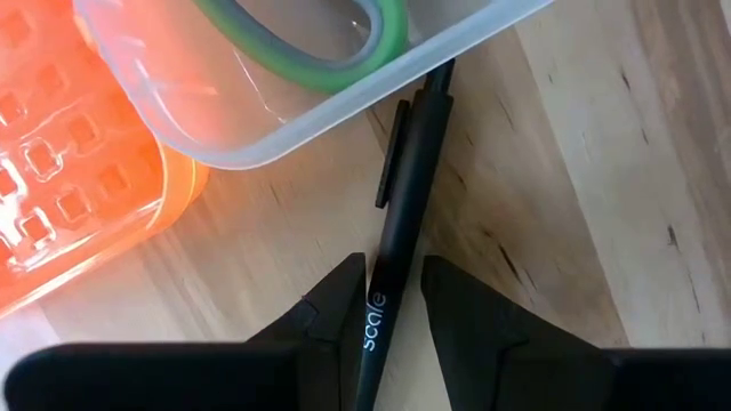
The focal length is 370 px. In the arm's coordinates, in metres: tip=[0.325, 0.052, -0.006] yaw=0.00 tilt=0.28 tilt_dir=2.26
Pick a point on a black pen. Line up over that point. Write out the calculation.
Black pen: pixel (399, 217)
Where the gripper would land: (402, 273)
Gap right in the picture ≈ 0.000 m
Gap up in the picture ≈ 0.018 m
Picture right, in the arm's axes = (cos(yaw), sin(yaw)) = (cos(0.00), sin(0.00)) = (1.000, 0.000)
Picture up, in the arm's axes = (-sin(yaw), cos(yaw)) = (0.000, 1.000)
Move = gap right · picture right + gap up · picture up = 0.000 · (1.000, 0.000) + 0.018 · (0.000, 1.000) = (0.000, 0.018) m
Target = tip + move = (0.325, 0.052) + (0.000, 0.018) = (0.325, 0.070) m
Distance to move = √(0.000² + 0.018²) = 0.018 m
Lined up before the move (within 0.02 m)? 0.018 < 0.02, so yes
